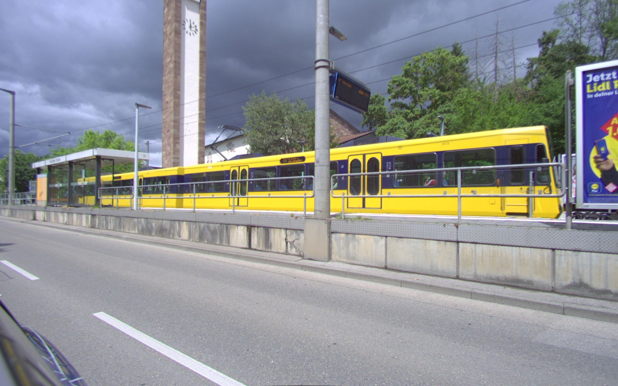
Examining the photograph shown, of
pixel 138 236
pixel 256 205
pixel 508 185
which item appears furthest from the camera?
pixel 256 205

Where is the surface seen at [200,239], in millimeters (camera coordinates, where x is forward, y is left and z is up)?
(9289, 3012, -1341)

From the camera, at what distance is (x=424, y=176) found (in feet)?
18.3

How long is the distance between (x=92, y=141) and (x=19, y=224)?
120ft

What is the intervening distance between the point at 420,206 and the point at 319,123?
18.9 ft

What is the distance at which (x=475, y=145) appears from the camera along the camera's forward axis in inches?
391

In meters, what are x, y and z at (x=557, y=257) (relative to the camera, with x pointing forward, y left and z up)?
(4.31, -3.39, -0.86)

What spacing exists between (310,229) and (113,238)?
27.9 feet

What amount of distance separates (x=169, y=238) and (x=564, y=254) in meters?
9.87

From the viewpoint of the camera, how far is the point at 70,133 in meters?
27.9

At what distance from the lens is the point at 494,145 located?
9.60 metres

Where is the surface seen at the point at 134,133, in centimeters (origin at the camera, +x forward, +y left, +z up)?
(1217, 644, 215)

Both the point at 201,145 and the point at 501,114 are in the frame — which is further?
the point at 201,145

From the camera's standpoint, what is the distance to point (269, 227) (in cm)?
759

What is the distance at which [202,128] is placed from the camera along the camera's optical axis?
141 ft

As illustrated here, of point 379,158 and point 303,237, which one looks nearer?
point 303,237

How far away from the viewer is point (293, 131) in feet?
83.9

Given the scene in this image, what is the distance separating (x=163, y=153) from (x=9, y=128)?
1947 centimetres

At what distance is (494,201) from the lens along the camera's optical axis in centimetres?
956

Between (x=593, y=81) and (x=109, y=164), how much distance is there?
20.2 meters

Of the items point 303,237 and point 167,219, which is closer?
point 303,237

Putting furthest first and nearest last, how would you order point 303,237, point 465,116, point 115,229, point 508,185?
point 465,116 → point 115,229 → point 508,185 → point 303,237

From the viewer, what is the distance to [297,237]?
7.06 m
